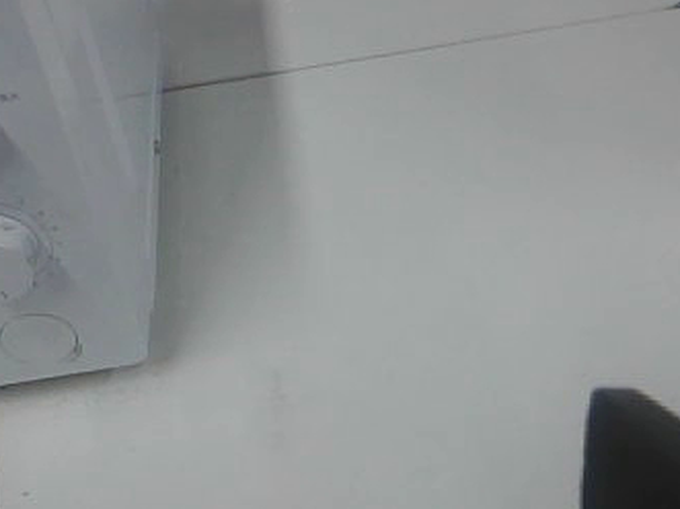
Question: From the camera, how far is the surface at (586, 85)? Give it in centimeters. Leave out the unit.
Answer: 64.3

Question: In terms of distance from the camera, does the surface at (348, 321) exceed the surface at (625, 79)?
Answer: nope

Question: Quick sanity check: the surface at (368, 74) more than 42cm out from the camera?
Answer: yep

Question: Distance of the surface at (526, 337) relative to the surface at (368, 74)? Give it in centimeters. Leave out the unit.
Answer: 23.0

